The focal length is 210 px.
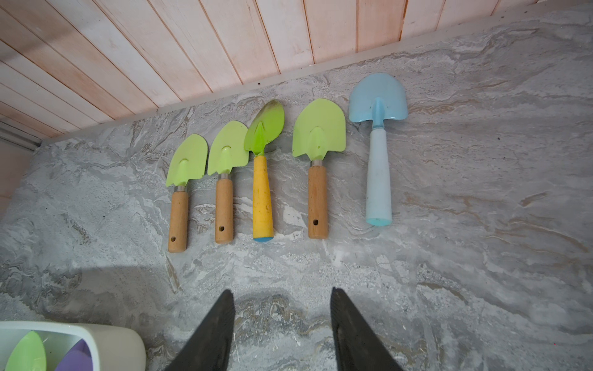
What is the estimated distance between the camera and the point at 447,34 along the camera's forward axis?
11.48 inches

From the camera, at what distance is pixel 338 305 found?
3.24 inches

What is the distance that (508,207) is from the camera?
202mm

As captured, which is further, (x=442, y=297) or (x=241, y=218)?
(x=241, y=218)

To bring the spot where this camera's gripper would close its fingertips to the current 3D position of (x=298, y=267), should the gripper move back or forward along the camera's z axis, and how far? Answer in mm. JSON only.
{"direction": "forward", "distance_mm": 147}

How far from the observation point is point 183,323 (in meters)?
0.26

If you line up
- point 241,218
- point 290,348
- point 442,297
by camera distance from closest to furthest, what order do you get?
1. point 442,297
2. point 290,348
3. point 241,218

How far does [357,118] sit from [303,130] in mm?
72

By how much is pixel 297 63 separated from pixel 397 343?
15.27 inches

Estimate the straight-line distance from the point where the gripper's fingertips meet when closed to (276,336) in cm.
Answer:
16.7

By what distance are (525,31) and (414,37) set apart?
0.395 feet

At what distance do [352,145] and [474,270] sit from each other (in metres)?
0.17

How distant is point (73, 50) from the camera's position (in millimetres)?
353

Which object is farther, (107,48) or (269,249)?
(107,48)

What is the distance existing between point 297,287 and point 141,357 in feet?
0.66

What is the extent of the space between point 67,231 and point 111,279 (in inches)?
6.35

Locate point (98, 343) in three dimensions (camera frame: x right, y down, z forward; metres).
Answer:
(-0.187, 0.151, 0.208)

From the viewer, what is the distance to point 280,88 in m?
0.34

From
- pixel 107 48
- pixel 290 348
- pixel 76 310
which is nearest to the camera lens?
pixel 290 348

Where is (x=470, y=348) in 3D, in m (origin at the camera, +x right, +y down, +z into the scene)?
(0.160, 0.132, 0.178)

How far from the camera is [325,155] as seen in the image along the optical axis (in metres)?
0.26

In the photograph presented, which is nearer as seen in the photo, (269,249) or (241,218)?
(269,249)

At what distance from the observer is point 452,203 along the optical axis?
21.7 cm

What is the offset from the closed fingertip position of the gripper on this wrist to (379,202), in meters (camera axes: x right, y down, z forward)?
(0.098, -0.032, 0.120)

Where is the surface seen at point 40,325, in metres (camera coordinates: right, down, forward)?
(-0.275, 0.150, 0.233)

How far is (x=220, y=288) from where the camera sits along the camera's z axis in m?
0.26

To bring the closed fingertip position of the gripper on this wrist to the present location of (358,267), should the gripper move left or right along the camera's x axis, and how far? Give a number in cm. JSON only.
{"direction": "right", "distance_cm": 7.9}
